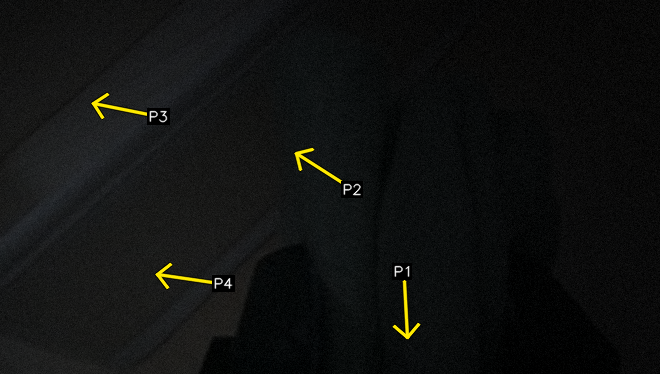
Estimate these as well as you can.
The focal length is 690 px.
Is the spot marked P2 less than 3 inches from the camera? No
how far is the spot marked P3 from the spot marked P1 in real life 10.0 inches
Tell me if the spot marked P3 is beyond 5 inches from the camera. Yes
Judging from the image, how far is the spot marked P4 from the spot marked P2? 6.0 inches
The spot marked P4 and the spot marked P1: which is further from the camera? The spot marked P4
